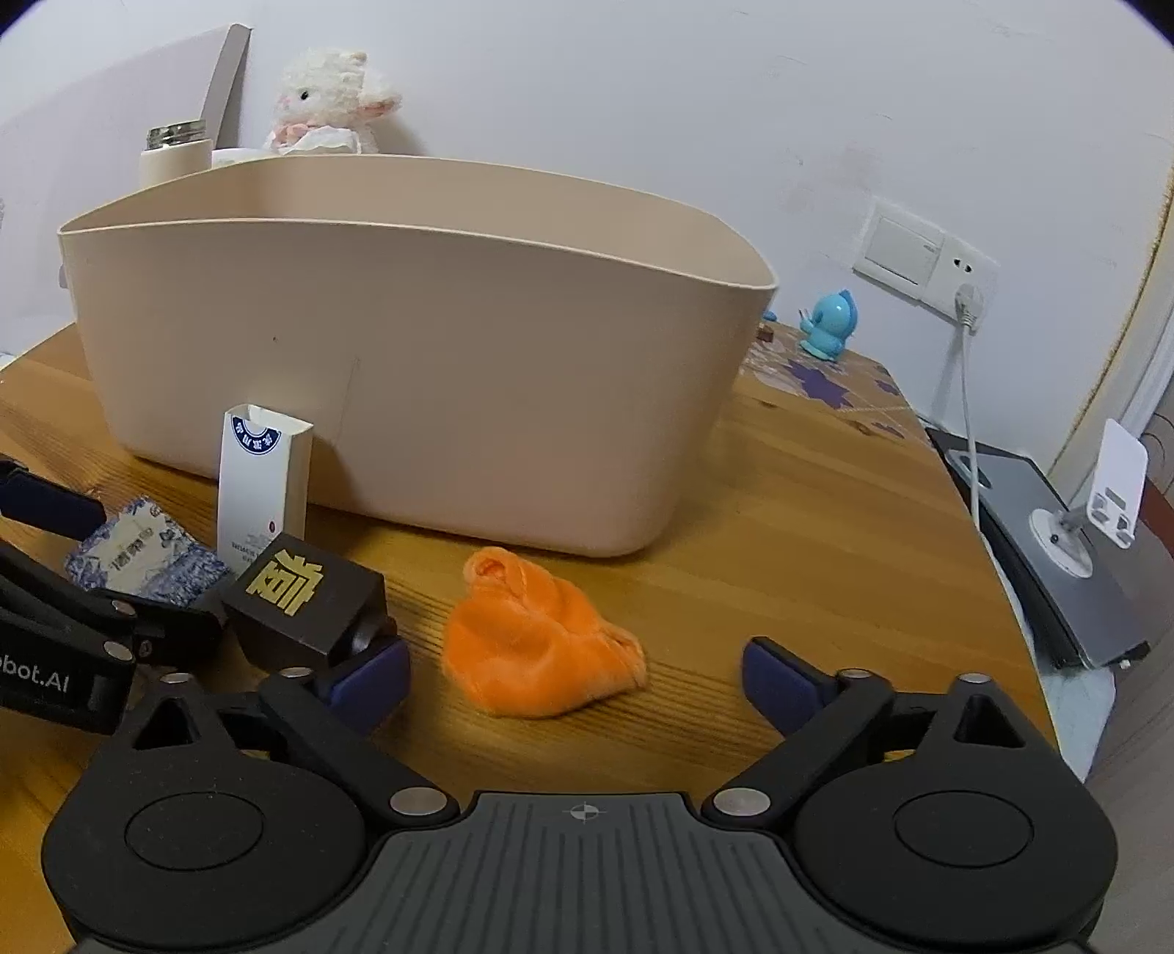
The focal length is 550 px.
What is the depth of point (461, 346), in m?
0.146
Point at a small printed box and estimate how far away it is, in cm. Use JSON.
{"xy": [263, 445], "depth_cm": 14.8}
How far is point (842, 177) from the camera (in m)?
0.434
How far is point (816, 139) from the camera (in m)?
0.416
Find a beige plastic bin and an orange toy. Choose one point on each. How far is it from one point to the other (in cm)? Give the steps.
Beige plastic bin: at (511, 356), depth ≈ 14.8 cm
Orange toy: at (527, 643), depth ≈ 15.8 cm
Difference across the image ≈ 8.2 cm
Depth difference = 15.8 - 14.8 = 1.0 cm
Straight-line distance = √(difference across the image² + depth difference²) = √(8.2² + 1.0²) = 8.3 cm
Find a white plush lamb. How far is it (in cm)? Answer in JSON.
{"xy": [328, 100], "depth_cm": 38.3}
